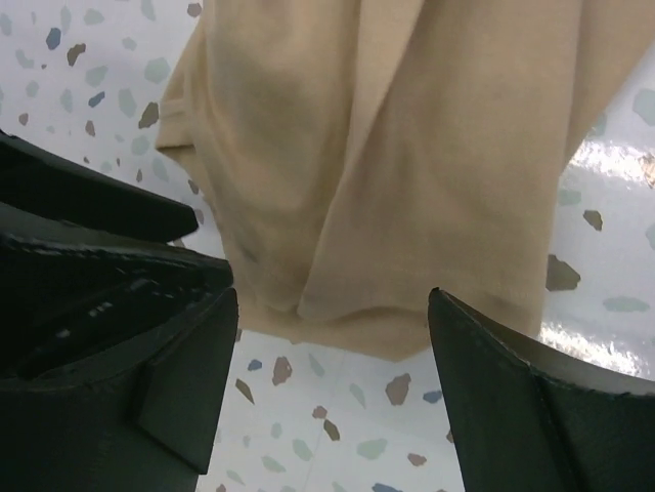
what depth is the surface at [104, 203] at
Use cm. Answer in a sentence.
The surface at [104, 203] appears at a camera distance of 16.5 cm.
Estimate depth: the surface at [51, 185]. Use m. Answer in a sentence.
The camera is separated from the surface at [51, 185] by 0.151 m.
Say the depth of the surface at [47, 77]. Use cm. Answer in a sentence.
In camera coordinates, the surface at [47, 77] has a depth of 27.5 cm.
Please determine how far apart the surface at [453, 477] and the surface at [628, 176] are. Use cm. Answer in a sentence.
The direct distance between the surface at [453, 477] and the surface at [628, 176] works out to 17.2 cm.
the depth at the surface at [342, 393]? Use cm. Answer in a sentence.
In camera coordinates, the surface at [342, 393] has a depth of 23.3 cm.
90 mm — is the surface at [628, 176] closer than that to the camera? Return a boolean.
false
